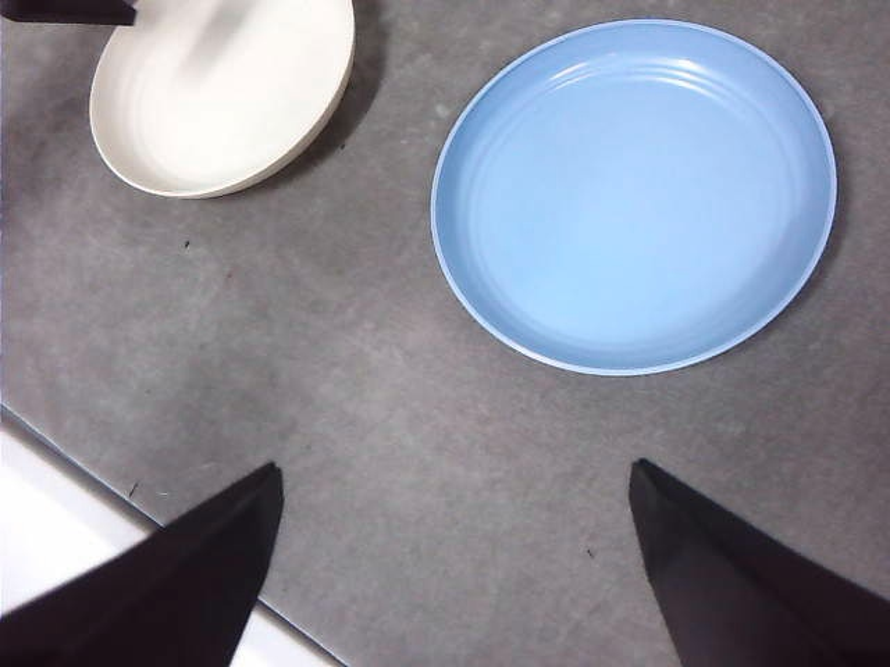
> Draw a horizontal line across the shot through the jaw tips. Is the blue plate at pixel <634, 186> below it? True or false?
False.
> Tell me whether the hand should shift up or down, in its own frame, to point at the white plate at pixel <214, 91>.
It's up.
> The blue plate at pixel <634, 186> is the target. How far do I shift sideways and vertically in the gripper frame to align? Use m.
Go 0.097m right and 0.022m up.
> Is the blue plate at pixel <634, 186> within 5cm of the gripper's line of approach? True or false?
False.
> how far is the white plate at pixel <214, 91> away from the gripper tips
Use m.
Distance is 0.412m.
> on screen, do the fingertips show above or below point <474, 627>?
In the 2D image, the fingertips are above point <474, 627>.
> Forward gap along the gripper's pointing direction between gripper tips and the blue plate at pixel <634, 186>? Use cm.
24.3cm forward.
